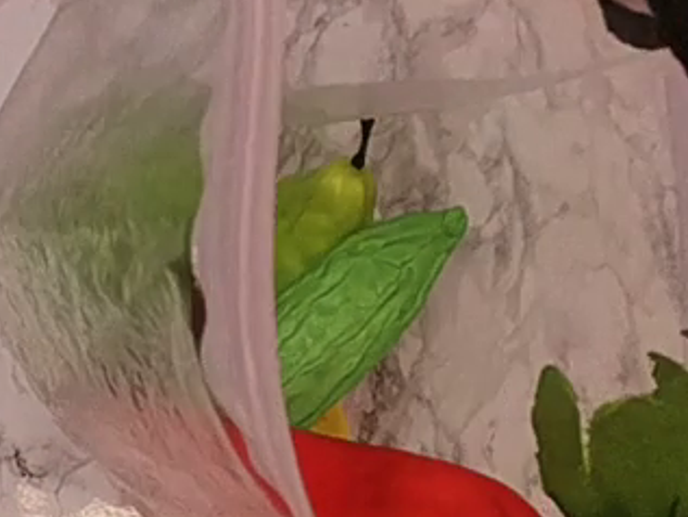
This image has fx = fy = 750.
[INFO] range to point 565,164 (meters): 0.572
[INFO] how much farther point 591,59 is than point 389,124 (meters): 0.137
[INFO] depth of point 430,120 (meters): 0.513
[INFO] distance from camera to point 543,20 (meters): 0.609
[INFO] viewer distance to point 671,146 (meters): 0.659
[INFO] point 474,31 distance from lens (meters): 0.558
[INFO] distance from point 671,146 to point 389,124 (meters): 0.327
